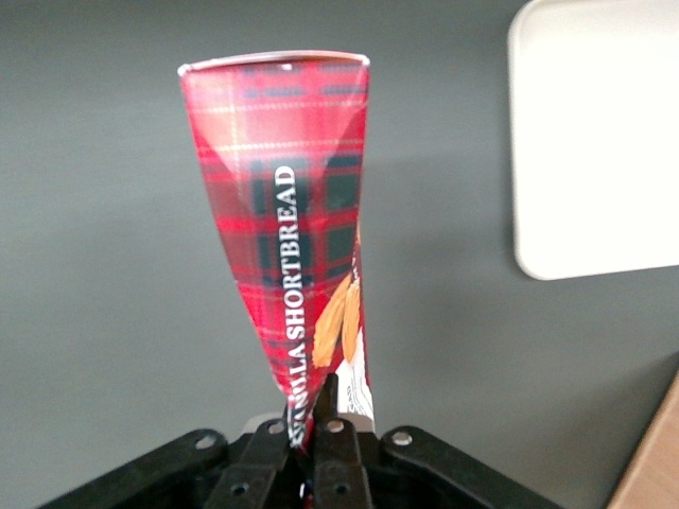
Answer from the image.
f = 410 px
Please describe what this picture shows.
A black gripper holds a red tartan package of vanilla shortbread above a grey surface, with a white object with rounded corners at the upper right.

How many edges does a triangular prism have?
Nine edges

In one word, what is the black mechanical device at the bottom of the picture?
Gripper

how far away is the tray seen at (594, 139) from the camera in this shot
Approx. 40.0 cm.

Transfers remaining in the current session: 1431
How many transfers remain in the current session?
1431 transfers

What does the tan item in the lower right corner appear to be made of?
Wood

